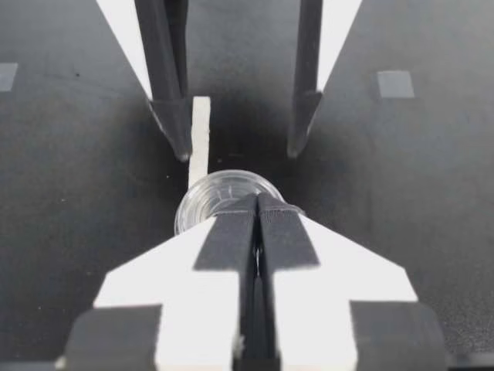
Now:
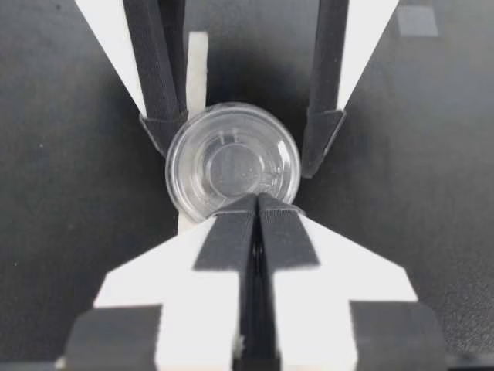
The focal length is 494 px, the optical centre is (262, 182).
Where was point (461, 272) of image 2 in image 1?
[437, 310]
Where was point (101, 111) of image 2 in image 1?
[115, 167]
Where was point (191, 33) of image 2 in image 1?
[195, 97]
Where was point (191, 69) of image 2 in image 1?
[195, 129]
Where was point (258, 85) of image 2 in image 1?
[255, 143]
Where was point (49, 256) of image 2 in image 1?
[69, 298]
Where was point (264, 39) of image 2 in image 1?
[260, 102]
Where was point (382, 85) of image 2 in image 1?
[365, 142]
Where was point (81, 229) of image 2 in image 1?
[97, 273]
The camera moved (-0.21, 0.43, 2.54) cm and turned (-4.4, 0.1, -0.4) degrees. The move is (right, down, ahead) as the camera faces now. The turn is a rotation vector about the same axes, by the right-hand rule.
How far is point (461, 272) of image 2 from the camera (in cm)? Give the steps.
Match in image 1: (437, 310)
Lens distortion: small
Corrected for the turn = (437, 310) rotated by (4.4, -0.1, 0.4) degrees = (432, 271)
Shift in x = 432 − 461 = -29 px
Pixels from centre = 432 − 262 = 170 px
Depth = (focal length × move right − pixels from centre × move ahead) / shift = (494 × (-0.21) − 170 × 2.54) / (-29) = (-103.74 − 431.8) / (-29) = -535.54 / (-29) = 18.5 cm
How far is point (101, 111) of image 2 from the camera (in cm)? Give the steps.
Match in image 1: (115, 167)
Lens distortion: small
Corrected for the turn = (115, 167) rotated by (4.4, -0.1, 0.4) degrees = (114, 128)
Shift in y = 128 − 111 = 17 px
Pixels from centre = 128 − 182 = -54 px
Depth = (focal length × move down − pixels from centre × move ahead) / shift = (494 × 0.43 − (-54) × 2.54) / 17 = (212.42 − (-137.16)) / 17 = 349.58 / 17 = 20.6 cm
